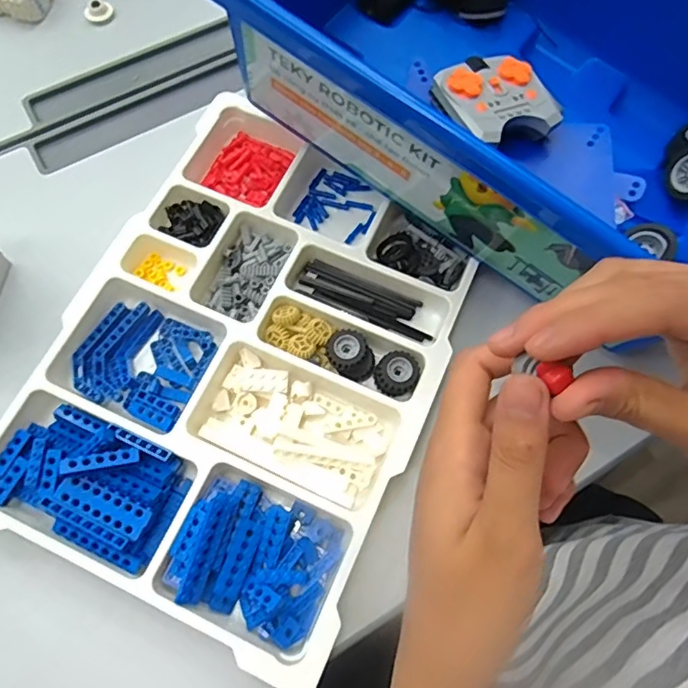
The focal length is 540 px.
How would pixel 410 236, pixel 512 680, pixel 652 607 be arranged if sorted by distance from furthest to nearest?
1. pixel 410 236
2. pixel 512 680
3. pixel 652 607

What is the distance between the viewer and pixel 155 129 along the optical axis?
1.568 ft

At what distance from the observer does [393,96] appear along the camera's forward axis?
296 mm

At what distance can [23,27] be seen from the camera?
0.532 meters

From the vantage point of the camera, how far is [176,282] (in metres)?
0.425

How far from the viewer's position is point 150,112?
48.3 centimetres

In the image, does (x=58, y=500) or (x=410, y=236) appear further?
(x=410, y=236)

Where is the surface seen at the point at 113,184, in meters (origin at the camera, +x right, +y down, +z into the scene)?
(-0.203, -0.140, 0.472)

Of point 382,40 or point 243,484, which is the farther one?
point 382,40

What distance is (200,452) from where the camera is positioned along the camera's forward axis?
1.179ft

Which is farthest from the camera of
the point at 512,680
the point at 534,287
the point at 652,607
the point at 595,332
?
the point at 534,287

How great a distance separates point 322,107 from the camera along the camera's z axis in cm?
36.7

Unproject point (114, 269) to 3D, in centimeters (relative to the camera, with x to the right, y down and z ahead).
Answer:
(-17.2, -5.6, 40.2)

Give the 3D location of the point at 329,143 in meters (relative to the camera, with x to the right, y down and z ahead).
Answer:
(-0.010, -0.149, 0.397)

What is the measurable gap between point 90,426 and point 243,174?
0.239 metres

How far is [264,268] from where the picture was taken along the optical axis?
0.421 m

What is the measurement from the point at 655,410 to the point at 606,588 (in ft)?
0.509

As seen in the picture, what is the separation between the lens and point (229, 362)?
393 millimetres

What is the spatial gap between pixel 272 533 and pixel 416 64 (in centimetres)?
38.6

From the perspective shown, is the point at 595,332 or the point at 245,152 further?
the point at 245,152

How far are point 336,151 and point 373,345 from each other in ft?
0.484

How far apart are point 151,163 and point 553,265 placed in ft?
1.142

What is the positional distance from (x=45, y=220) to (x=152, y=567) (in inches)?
12.02
